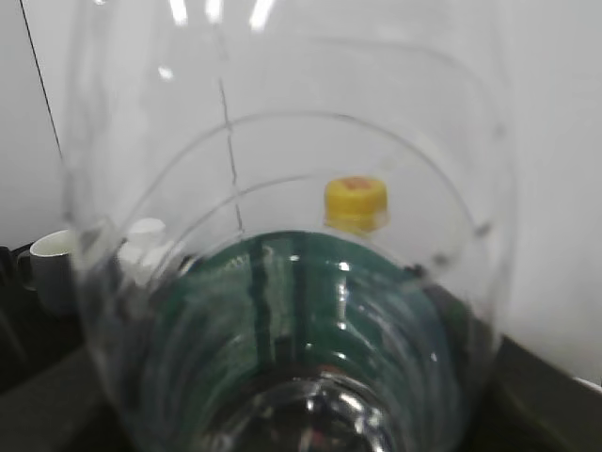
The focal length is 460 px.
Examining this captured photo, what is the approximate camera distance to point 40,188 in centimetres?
69.6

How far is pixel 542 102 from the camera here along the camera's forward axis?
393 millimetres

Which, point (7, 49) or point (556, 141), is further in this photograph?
point (7, 49)

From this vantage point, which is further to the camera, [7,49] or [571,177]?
[7,49]

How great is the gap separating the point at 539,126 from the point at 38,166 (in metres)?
0.656

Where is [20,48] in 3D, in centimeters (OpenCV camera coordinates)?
(-37.6, -21.3, 61.8)

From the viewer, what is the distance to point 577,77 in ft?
1.231

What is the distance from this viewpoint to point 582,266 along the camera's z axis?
0.404m

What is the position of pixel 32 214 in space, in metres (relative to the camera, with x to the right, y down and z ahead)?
(-0.412, 0.008, 0.709)

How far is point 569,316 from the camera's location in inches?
16.05

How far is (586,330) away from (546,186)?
12.8 centimetres

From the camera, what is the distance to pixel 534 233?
1.372ft

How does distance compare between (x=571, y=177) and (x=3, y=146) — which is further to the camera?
(x=3, y=146)

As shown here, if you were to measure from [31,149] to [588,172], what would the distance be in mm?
694

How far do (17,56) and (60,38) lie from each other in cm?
8.9

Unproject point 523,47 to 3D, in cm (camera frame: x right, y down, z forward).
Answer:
(18.3, -13.4, 38.6)

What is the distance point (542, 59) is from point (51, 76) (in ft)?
1.923

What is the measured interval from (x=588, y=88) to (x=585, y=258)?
143mm

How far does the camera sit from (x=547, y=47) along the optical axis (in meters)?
0.378

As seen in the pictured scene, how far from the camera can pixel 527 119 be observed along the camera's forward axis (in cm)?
40.0

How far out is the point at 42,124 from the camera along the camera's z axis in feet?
2.168
